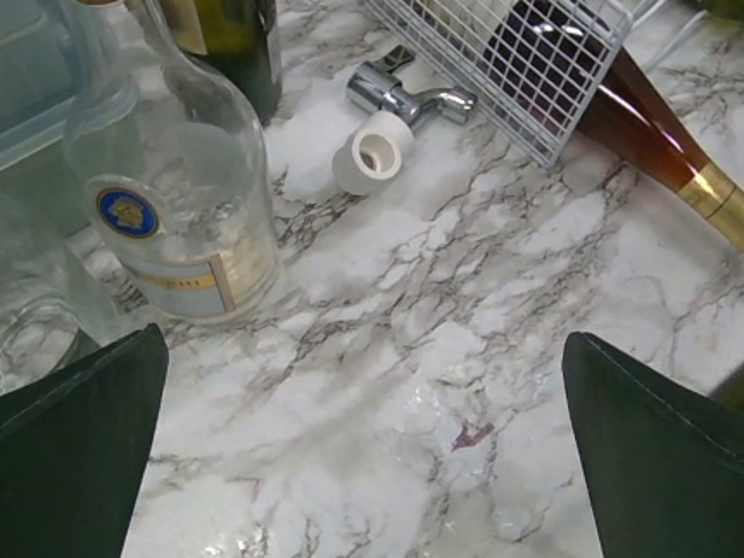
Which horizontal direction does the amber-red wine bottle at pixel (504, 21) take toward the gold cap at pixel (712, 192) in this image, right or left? right
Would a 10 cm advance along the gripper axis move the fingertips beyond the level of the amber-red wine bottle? nope
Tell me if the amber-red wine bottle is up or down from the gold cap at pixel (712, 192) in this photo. up
